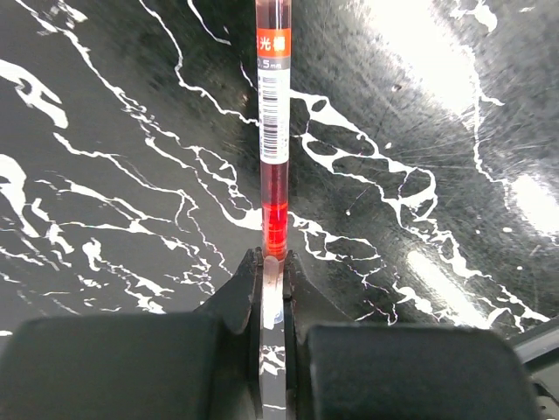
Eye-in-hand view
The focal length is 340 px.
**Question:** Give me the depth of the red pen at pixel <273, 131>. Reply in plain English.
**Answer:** 0.11 m from the camera.

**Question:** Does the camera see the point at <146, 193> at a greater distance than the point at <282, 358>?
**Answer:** nope

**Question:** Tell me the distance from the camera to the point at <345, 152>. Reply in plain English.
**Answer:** Roughly 0.16 m from the viewpoint.

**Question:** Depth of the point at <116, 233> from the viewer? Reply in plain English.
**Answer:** The depth is 0.19 m.

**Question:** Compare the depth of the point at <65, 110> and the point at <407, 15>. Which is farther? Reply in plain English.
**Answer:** That's the point at <65, 110>.

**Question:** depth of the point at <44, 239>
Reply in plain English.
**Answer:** Around 0.19 m.

